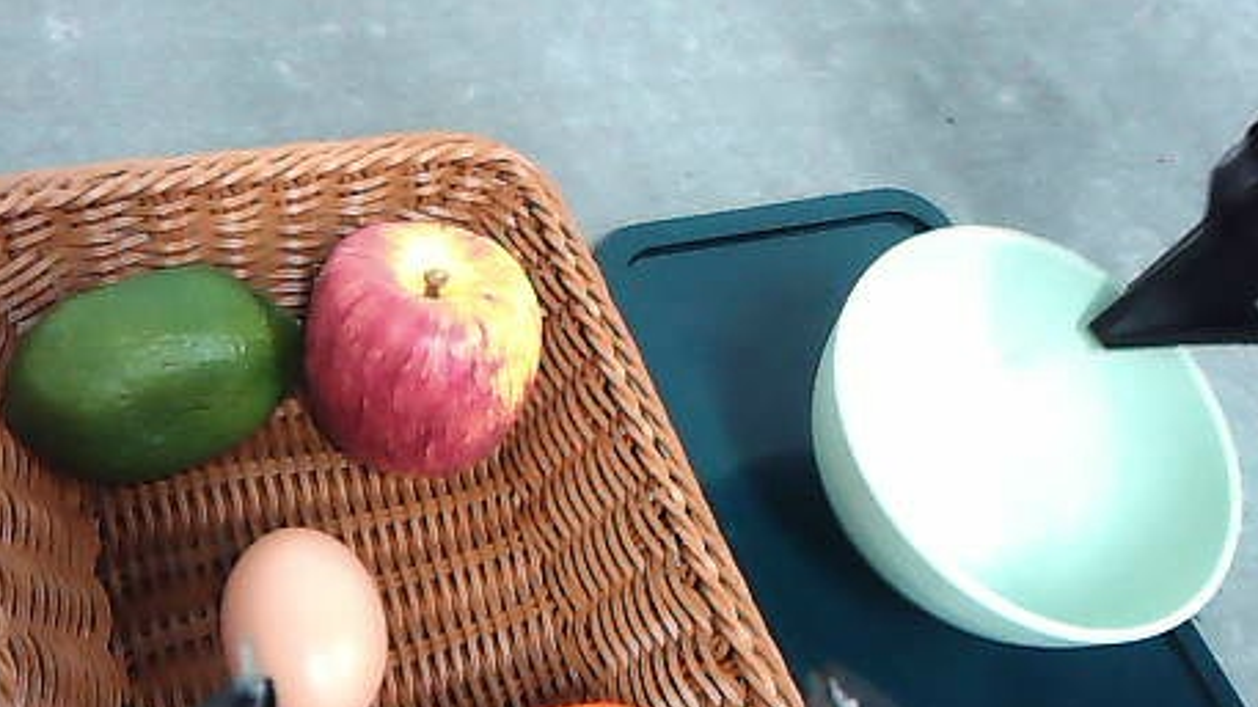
Given that the green fruit at column 161, row 370 won't move, must the apple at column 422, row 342 go left or right to reach it?
left

Is a gripper opening of 5 centimeters too small to fit around the apple?
yes

Would you say the green fruit at column 161, row 370 is wider than 3.4 centimeters?
yes

